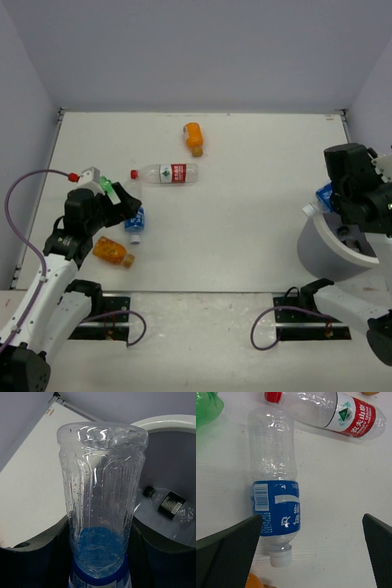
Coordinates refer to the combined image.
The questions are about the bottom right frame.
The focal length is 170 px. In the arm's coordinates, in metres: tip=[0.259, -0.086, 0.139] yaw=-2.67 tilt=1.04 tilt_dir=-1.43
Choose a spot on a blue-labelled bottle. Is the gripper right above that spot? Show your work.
Blue-labelled bottle: at (275, 500)
Where the gripper would land: (284, 522)
Offset right in the picture ≈ -0.012 m
Offset up in the picture ≈ 0.027 m
Picture right, in the arm's axes = (cos(yaw), sin(yaw)) = (cos(-2.67), sin(-2.67)) = (-0.891, -0.454)
Picture up, in the arm's axes = (-sin(yaw), cos(yaw)) = (0.454, -0.891)
Move = offset right × picture right + offset up × picture up = -0.012 × (-0.891, -0.454) + 0.027 × (0.454, -0.891) = (0.023, -0.019) m
New position = tip + move = (0.259, -0.086) + (0.023, -0.019) = (0.282, -0.105) m
Length of the move = √(0.023² + (-0.019)²) = 0.030 m
Lined up (within 0.02 m)? 0.030 ≥ 0.02, so no
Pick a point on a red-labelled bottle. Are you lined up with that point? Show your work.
Red-labelled bottle: at (338, 413)
Where the gripper would land: (284, 522)
Offset right in the picture ≈ 0.084 m
Offset up in the picture ≈ 0.172 m
Picture right, in the arm's axes = (cos(yaw), sin(yaw)) = (cos(-2.67), sin(-2.67)) = (-0.891, -0.454)
Picture up, in the arm's axes = (-sin(yaw), cos(yaw)) = (0.454, -0.891)
Move = offset right × picture right + offset up × picture up = 0.084 × (-0.891, -0.454) + 0.172 × (0.454, -0.891) = (0.003, -0.191) m
New position = tip + move = (0.259, -0.086) + (0.003, -0.191) = (0.262, -0.277) m
Length of the move = √(0.003² + (-0.191)²) = 0.191 m
Lined up (within 0.02 m)? 0.191 ≥ 0.02, so no
